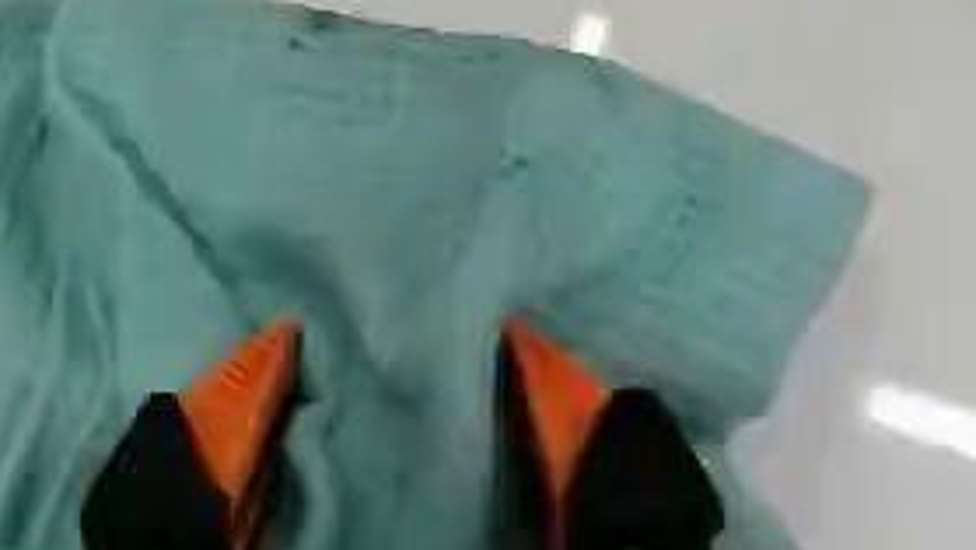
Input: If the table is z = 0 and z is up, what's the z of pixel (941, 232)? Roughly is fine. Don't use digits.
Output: Zero centimetres.
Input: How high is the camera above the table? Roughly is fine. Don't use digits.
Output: Nineteen centimetres.
